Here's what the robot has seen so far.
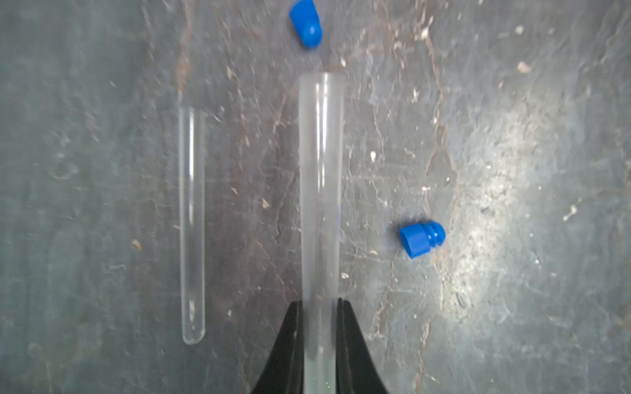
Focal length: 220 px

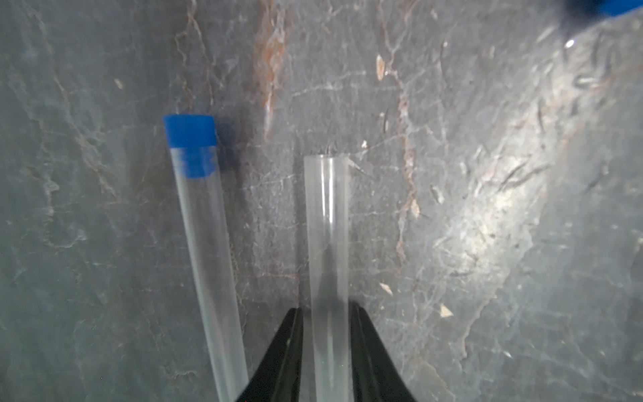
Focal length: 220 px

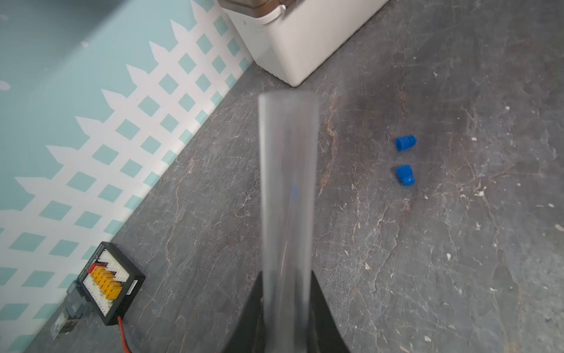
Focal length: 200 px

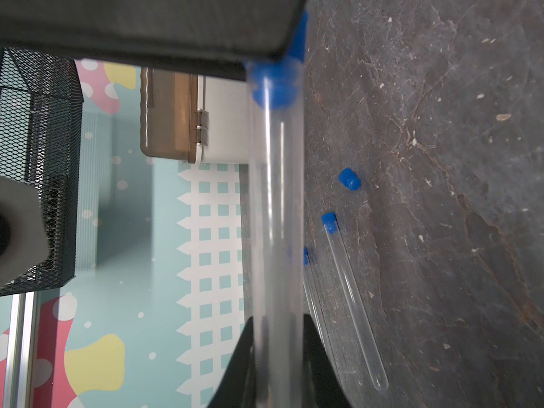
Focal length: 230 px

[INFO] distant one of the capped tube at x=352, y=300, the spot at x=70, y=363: the spot at x=70, y=363
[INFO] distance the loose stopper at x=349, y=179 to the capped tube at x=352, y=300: 12.0 cm
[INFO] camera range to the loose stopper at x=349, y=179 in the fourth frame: 23.3 cm
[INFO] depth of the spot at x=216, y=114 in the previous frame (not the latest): 46.3 cm
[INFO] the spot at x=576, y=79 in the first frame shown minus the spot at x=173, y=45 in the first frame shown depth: -5.1 cm
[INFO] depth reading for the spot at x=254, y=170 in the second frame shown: 8.9 cm
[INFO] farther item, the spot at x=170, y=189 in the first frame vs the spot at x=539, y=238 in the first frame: the spot at x=170, y=189 in the first frame
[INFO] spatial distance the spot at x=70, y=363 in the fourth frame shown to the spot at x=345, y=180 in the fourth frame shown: 64.0 cm
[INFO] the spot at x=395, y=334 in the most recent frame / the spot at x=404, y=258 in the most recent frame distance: 6.3 cm
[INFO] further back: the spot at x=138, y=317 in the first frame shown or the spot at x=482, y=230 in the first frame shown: the spot at x=138, y=317 in the first frame shown
